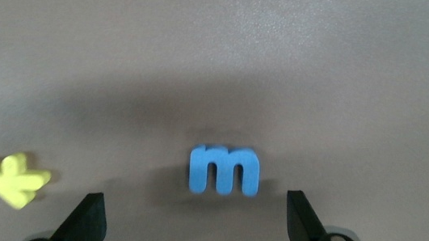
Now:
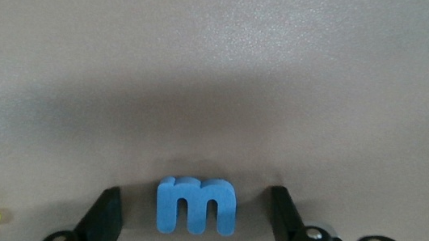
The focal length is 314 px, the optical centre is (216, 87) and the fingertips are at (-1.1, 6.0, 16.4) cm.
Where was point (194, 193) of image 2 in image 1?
[222, 158]
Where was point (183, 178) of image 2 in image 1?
[213, 145]
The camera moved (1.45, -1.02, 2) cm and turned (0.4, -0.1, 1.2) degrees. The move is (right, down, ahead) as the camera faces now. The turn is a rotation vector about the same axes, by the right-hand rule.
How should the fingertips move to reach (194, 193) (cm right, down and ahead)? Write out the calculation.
Match in image 1: (222, 158)
Lens distortion: small
Without the rotation = (222, 158) rotated by (-0.4, 0.1, -1.2) degrees = (224, 160)
Shift in y = 160 − 193 = -33 px
Pixels from centre = 160 − 87 = 73 px
Depth = (focal length × move down − pixels from centre × move ahead) ÷ shift = (314 × (-1.02) − 73 × 2) ÷ (-33) = (-320.28 − 146) ÷ (-33) = -466.28 ÷ (-33) = 14.1 cm
Right of the camera = (x − centre x) × depth ÷ focal length = (194 − 216) × 14.1 ÷ 314 = -1.0 cm
Down from the camera = (y − centre y) × depth ÷ focal length = (193 − 87) × 14.1 ÷ 314 = 4.8 cm
Offset = (right, down, depth) − fingertips = (-1.0, 4.8, 14.1) − (-1.1, 6.0, 16.4) = (0.1, -1.2, -2.3) cm
Between the fingers? maybe
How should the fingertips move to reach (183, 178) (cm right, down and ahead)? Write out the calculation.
Match in image 1: (213, 145)
Lens distortion: small
Without the rotation = (213, 145) rotated by (-0.4, 0.1, -1.2) degrees = (215, 147)
Shift in x = 215 − 183 = 32 px
Pixels from centre = 215 − 216 = -1 px
Depth = (focal length × move right − pixels from centre × move ahead) ÷ shift = (314 × 1.45 − (-1) × 2) ÷ 32 = (455.3 − (-2)) ÷ 32 = 457.3 ÷ 32 = 14.3 cm
Right of the camera = (x − centre x) × depth ÷ focal length = (183 − 216) × 14.3 ÷ 314 = -1.5 cm
Down from the camera = (y − centre y) × depth ÷ focal length = (178 − 87) × 14.3 ÷ 314 = 4.1 cm
Offset = (right, down, depth) − fingertips = (-1.5, 4.1, 14.3) − (-1.1, 6.0, 16.4) = (-0.4, -1.9, -2.1) cm
Between the fingers? no
